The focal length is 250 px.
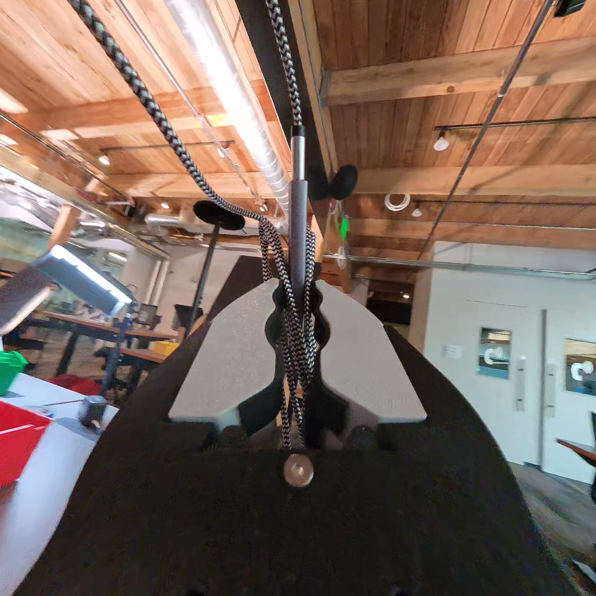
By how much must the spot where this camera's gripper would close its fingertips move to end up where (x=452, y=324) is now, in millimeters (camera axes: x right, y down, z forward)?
(2682, 468, 4188)

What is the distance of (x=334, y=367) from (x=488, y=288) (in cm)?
533.3

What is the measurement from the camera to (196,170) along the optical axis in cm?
11.7

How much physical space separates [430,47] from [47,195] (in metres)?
5.523

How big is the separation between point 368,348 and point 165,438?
63 mm

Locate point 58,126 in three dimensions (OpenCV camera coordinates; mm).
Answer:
(-3058, -2187, 3188)

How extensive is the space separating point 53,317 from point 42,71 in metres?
2.746

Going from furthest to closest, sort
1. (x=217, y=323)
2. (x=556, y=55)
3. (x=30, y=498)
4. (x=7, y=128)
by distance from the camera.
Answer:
(x=7, y=128) → (x=556, y=55) → (x=30, y=498) → (x=217, y=323)

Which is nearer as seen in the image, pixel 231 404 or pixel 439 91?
pixel 231 404

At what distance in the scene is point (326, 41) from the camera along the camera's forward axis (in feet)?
6.659

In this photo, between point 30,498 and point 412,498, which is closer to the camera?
point 412,498

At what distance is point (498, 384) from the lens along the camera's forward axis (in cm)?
397.2

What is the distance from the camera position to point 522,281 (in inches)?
164.71

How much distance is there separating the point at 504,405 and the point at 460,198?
127.24 inches

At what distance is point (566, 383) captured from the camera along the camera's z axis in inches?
146.74

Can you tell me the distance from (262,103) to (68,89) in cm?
252.7

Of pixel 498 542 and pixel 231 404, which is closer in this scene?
pixel 498 542

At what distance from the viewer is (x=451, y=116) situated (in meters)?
2.423

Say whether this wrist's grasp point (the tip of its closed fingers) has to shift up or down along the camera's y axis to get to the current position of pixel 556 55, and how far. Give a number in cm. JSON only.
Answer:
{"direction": "up", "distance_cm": 167.5}

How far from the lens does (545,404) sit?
3.728 meters

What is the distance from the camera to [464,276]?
4432 mm

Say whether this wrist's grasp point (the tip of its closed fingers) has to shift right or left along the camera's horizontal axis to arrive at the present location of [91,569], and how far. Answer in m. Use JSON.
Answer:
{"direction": "left", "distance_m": 0.031}

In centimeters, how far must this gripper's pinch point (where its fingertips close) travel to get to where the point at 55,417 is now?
94.6

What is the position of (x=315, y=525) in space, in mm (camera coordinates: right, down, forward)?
(3, 39, 43)

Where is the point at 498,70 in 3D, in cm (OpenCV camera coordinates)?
(145.7, -165.9, 182.1)

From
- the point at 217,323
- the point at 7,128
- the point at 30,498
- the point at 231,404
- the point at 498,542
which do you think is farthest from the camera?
the point at 7,128

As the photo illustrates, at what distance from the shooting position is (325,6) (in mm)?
1825
